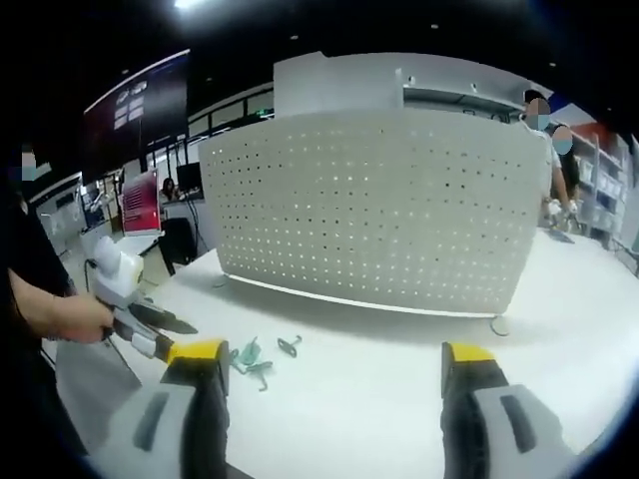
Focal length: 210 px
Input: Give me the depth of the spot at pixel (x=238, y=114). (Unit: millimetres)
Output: 3298mm
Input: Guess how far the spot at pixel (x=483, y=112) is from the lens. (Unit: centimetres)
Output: 177.1cm
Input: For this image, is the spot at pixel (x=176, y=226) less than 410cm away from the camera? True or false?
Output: True
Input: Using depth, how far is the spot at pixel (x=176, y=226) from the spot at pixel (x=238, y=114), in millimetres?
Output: 2654mm
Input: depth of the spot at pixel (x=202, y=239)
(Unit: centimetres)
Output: 228.4cm
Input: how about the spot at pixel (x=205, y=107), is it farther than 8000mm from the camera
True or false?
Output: False
